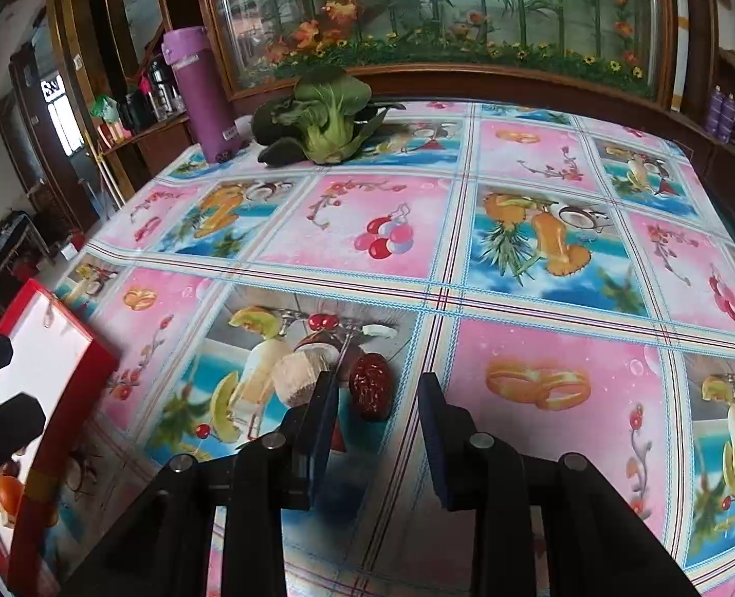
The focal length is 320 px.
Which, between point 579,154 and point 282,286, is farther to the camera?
point 579,154

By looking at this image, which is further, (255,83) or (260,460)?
(255,83)

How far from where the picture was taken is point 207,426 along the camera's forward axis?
5.43 inches

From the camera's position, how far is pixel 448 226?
0.21 m

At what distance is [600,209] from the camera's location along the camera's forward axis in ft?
0.68

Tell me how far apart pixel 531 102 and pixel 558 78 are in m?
0.15

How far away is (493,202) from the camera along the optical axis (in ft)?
0.74

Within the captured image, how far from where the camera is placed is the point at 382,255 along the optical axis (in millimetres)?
201

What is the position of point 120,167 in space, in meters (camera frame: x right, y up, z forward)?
(-1.568, 0.824, 1.415)

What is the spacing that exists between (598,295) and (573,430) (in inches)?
3.49

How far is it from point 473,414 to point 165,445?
15.8 centimetres

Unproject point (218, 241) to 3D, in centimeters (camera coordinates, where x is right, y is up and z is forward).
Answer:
(-12.8, 4.9, 24.6)

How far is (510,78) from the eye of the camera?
789 mm

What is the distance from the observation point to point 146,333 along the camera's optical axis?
18.8 centimetres

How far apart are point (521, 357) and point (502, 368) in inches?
0.46

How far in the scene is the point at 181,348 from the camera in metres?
0.17

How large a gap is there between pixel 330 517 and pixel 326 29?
1325 mm

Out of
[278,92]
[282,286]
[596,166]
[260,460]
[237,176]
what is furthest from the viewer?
[278,92]

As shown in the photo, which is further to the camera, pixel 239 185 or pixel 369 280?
pixel 239 185

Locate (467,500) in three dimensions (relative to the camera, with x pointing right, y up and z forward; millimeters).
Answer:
(24, -50, 64)

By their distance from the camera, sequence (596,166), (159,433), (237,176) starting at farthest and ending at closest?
(237,176)
(596,166)
(159,433)

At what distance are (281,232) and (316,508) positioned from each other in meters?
0.19

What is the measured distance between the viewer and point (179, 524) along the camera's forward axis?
46 millimetres
